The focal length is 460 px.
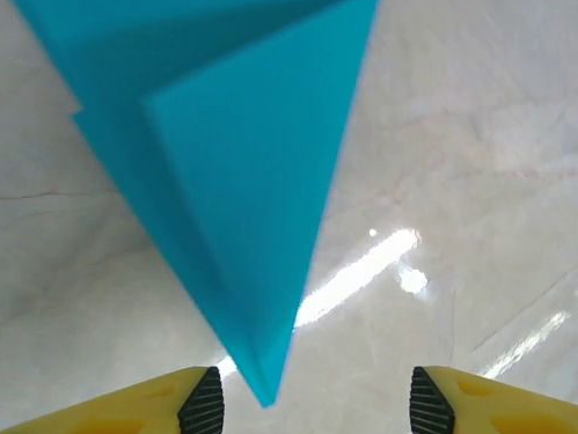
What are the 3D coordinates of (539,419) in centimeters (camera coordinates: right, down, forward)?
(3.8, 3.1, 6.6)

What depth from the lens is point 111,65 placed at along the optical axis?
0.389 ft

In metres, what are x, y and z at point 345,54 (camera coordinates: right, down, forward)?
(0.016, -0.046, 0.129)

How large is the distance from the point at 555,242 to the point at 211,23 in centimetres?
16.2

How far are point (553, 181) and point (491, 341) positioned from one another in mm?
72

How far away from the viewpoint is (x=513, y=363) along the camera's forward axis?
0.616ft

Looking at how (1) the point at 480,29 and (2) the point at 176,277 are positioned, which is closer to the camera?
(2) the point at 176,277

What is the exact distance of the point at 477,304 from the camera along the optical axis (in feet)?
0.582

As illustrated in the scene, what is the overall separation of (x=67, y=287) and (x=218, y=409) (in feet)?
0.205

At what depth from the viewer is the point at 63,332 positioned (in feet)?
0.422

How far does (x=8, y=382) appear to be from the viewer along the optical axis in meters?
0.125

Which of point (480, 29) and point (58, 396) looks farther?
point (480, 29)

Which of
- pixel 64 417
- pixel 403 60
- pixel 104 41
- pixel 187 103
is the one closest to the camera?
pixel 64 417

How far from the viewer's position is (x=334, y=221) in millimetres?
153

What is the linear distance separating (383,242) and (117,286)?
88mm

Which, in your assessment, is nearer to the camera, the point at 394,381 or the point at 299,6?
the point at 299,6

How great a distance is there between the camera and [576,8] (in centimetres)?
17.8

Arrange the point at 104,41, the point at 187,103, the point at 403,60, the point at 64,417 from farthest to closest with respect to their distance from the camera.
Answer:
the point at 403,60
the point at 104,41
the point at 187,103
the point at 64,417

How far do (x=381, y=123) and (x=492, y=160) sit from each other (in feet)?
0.169

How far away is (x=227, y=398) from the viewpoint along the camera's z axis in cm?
14.7

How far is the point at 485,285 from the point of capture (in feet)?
0.583

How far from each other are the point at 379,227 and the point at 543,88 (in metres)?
0.092

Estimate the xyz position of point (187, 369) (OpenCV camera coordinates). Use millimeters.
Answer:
(-19, 29, 87)
